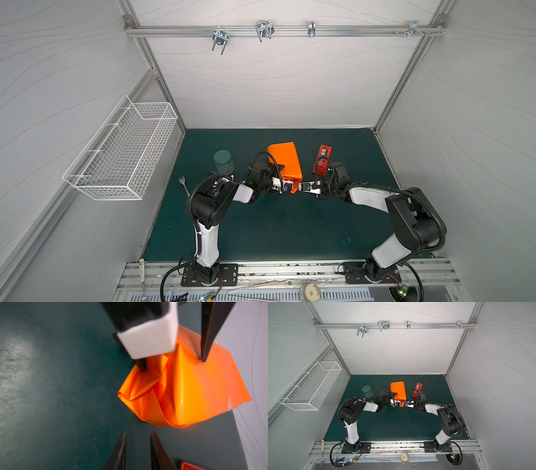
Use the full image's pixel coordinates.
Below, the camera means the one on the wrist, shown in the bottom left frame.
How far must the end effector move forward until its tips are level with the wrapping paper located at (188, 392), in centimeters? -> Approximately 3.4 cm
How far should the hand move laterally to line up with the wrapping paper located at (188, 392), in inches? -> Right 2.4 in
